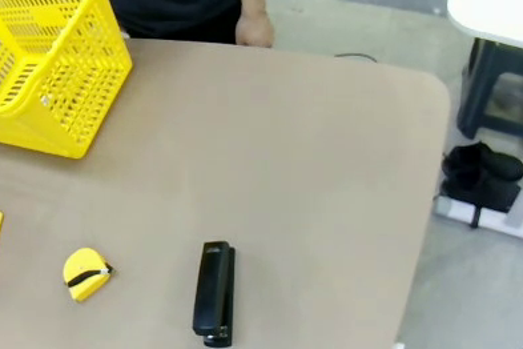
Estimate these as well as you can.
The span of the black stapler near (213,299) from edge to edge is 4 centimeters.
